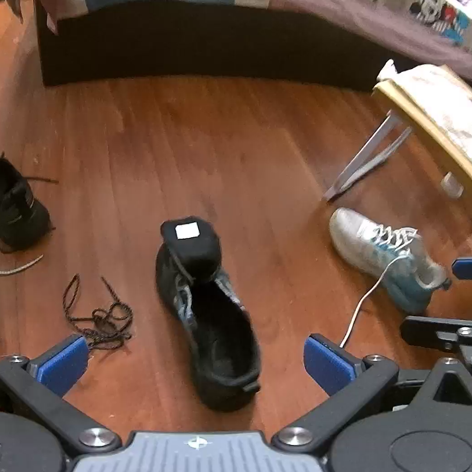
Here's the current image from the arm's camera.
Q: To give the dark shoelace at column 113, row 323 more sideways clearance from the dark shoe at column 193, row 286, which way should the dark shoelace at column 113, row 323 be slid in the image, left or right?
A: left
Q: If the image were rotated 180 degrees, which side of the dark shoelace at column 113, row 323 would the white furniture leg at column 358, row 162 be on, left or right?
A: left
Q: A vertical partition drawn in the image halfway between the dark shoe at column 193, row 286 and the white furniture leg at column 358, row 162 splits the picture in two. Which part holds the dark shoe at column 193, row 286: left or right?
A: left
